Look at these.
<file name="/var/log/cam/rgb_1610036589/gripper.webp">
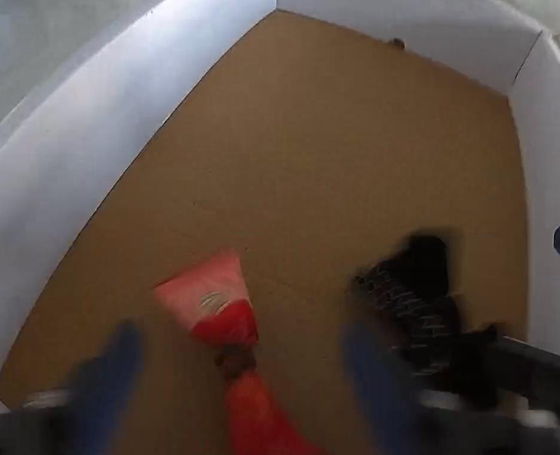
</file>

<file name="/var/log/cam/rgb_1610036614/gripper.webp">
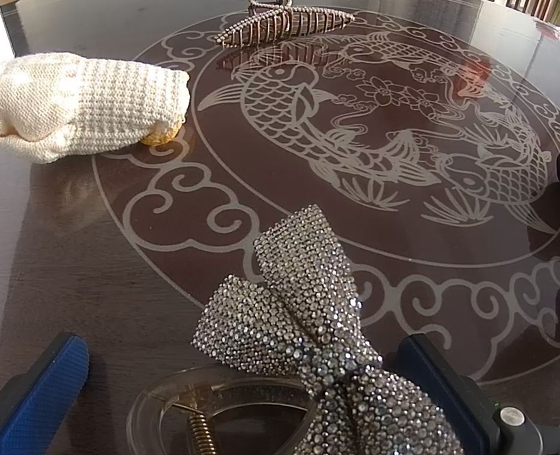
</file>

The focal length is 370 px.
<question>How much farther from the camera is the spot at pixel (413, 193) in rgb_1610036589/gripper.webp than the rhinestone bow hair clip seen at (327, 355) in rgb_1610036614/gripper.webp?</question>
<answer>0.180 m.</answer>
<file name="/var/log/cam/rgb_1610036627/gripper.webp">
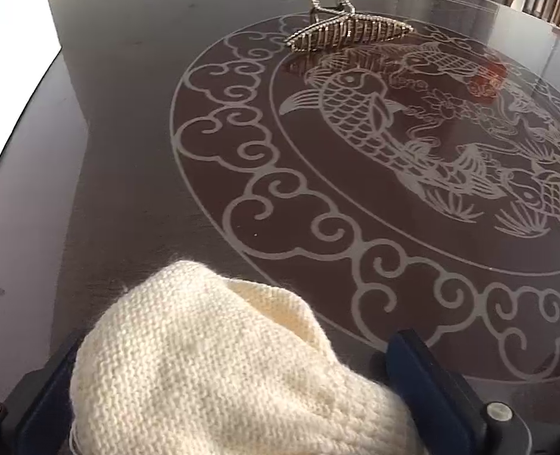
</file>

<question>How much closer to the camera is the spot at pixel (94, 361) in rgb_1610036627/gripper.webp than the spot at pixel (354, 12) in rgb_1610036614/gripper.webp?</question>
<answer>0.240 m.</answer>
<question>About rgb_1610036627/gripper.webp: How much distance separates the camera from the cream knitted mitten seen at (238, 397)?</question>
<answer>About 0.073 m.</answer>
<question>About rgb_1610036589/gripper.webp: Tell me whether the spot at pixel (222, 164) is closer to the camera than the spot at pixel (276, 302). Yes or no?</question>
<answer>No.</answer>
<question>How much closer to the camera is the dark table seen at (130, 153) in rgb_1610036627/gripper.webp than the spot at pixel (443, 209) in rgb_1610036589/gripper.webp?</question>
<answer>0.091 m.</answer>
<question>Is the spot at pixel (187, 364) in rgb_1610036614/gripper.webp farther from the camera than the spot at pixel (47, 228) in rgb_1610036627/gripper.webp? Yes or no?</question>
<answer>No.</answer>
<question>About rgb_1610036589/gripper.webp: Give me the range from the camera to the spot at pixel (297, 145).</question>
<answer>About 0.277 m.</answer>
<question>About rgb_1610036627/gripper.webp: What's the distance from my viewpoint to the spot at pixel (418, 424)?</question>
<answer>About 0.084 m.</answer>
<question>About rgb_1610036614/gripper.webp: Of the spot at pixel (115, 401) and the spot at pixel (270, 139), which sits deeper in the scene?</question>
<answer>The spot at pixel (270, 139).</answer>
